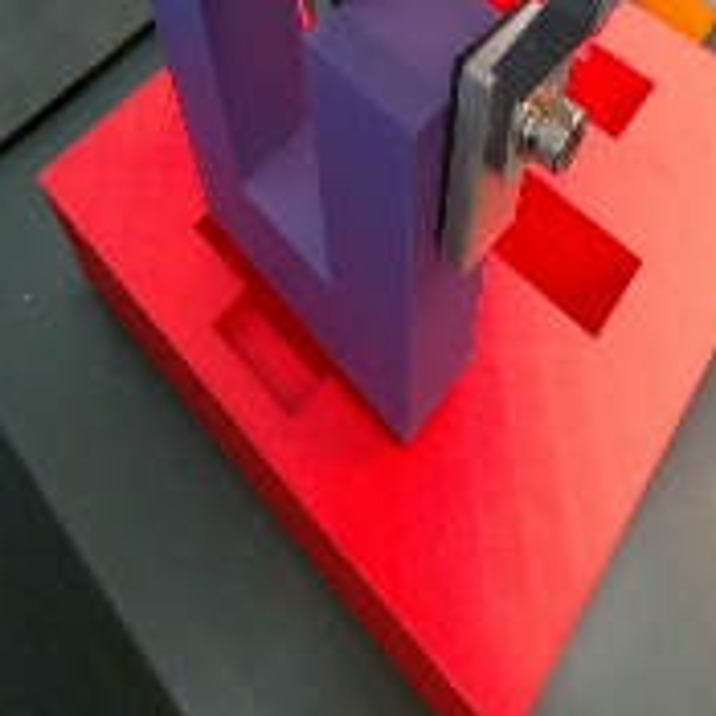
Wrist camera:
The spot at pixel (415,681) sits 8.5 in from the camera.
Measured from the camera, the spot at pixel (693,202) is 9.4 in away.
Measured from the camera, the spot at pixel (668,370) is 8.4 in away.
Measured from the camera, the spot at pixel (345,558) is 7.7 in away.
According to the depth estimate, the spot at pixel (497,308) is 8.8 in from the camera.
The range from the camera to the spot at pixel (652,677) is 8.9 in.
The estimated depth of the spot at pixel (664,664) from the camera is 9.0 in.
